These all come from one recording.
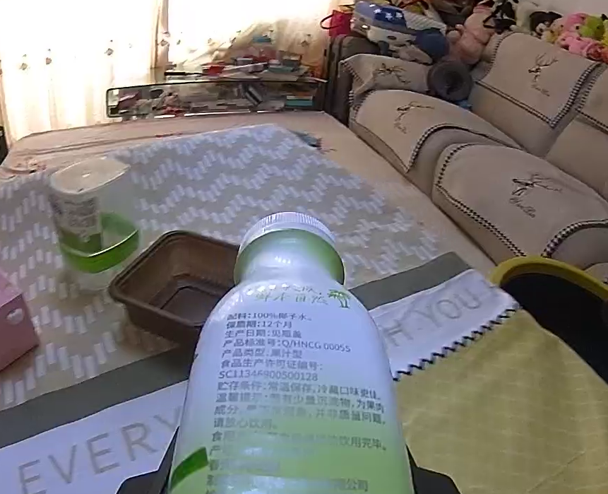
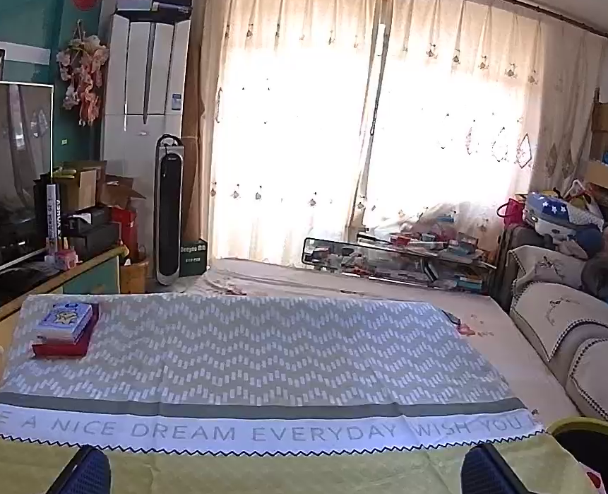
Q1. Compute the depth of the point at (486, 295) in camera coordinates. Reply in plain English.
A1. 2.654 m.

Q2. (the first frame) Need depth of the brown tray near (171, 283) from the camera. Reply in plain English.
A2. The depth is 0.257 m.

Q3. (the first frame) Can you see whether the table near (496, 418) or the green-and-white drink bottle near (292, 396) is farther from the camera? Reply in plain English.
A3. The table.

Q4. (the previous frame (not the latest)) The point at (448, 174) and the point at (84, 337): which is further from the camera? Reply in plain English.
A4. That's the point at (448, 174).

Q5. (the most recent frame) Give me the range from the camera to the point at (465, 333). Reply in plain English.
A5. It's about 2.016 m away.

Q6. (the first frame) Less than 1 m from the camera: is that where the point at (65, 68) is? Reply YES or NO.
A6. NO

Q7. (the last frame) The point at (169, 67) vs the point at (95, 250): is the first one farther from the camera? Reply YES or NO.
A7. YES

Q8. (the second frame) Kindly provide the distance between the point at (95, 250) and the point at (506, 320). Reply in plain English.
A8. That's roughly 2.239 m.

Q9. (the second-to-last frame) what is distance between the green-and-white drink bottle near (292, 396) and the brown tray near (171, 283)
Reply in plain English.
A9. About 0.192 m apart.

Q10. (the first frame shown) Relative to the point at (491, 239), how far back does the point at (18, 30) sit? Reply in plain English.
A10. 0.664 m.

